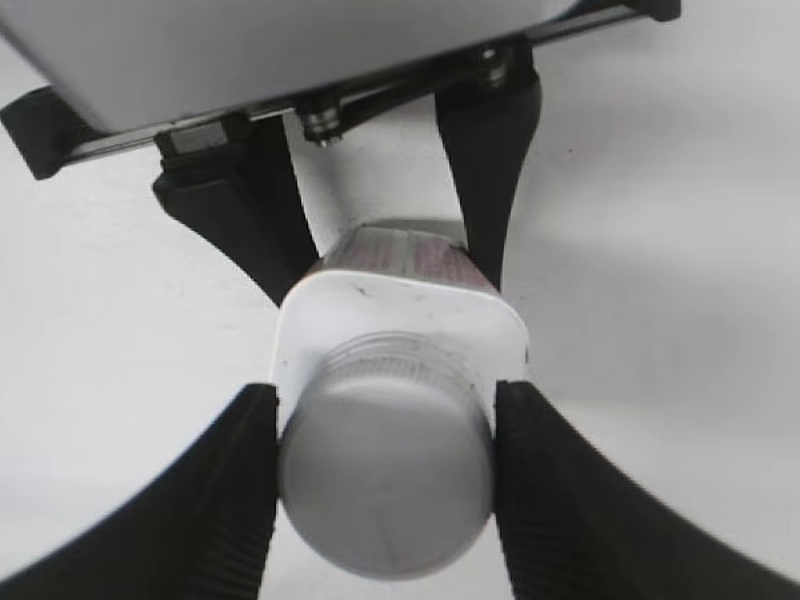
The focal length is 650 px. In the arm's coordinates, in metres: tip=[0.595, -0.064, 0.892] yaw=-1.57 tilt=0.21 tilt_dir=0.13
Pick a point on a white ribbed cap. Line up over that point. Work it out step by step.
White ribbed cap: at (382, 456)
Going straight down, the gripper lands at: (388, 433)
Error right in the picture: about -0.001 m
Error up in the picture: about 0.000 m
Picture right, in the arm's axes = (cos(yaw), sin(yaw)) = (cos(-1.57), sin(-1.57)) = (0.001, -1.000)
Picture up, in the arm's axes = (-sin(yaw), cos(yaw)) = (1.000, 0.001)
Move = error right * picture right + error up * picture up = -0.001 * (0.001, -1.000) + 0.000 * (1.000, 0.001) = (0.000, 0.001) m
New position = tip + move = (0.595, -0.064) + (0.000, 0.001) = (0.595, -0.063) m
Length of the move = sqrt(0.000^2 + 0.001^2) = 0.001 m
Lined up to begin with (within 0.02 m)? 0.001 < 0.02, so yes
